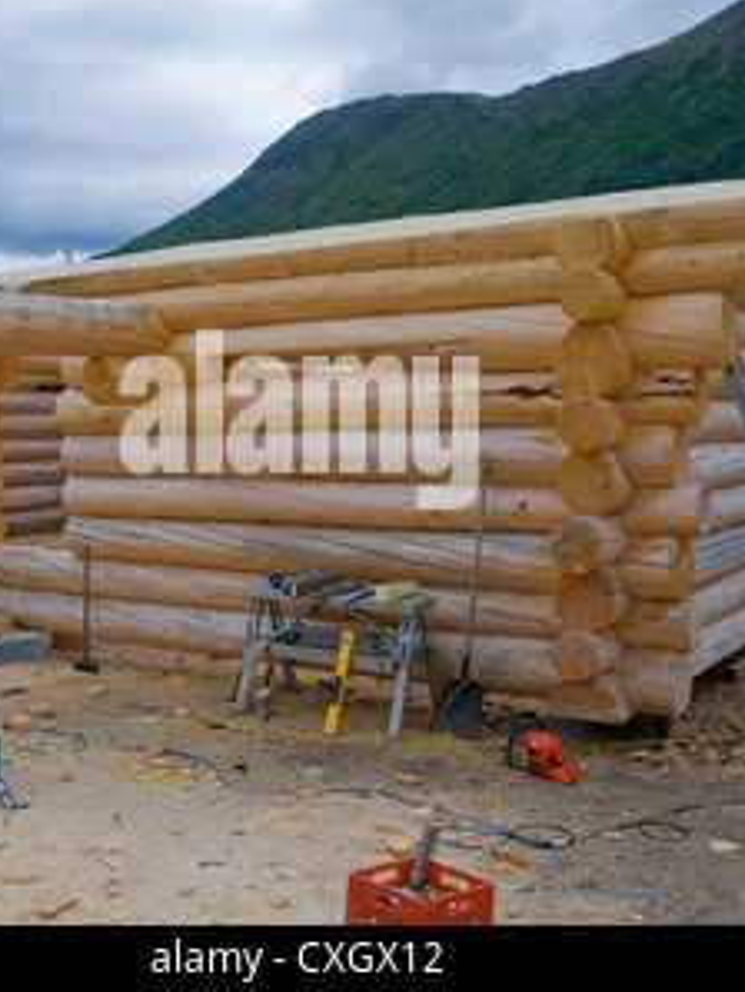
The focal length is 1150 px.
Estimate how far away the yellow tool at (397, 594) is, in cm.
752.1
